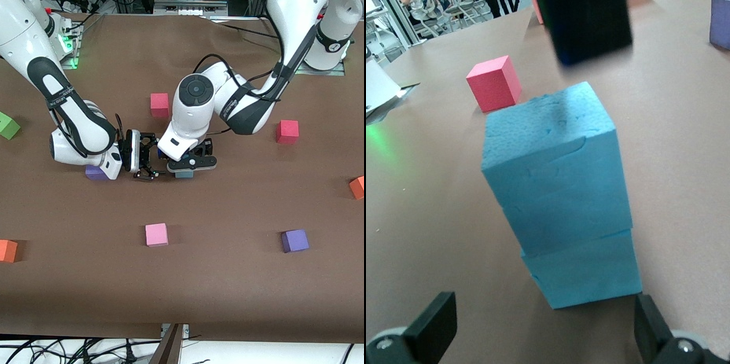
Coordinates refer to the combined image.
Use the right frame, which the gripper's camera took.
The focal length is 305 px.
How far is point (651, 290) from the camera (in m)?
0.200
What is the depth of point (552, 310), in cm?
20.7
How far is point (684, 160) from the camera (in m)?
0.285
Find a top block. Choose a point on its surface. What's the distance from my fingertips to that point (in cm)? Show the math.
Where the fingertips would meet: at (548, 300), depth ≈ 16.4 cm
Top block: at (555, 173), depth ≈ 13.4 cm
Ahead = object depth − fingertip depth = 13.4 − 16.4 = -3.0 cm
Right of the fingertips ≈ 0.5 cm
Down from the fingertips ≈ -6.7 cm
Distance = √(ahead² + right² + down²) = √((-3.0)² + 0.5² + (-6.7)²) = 7.4 cm
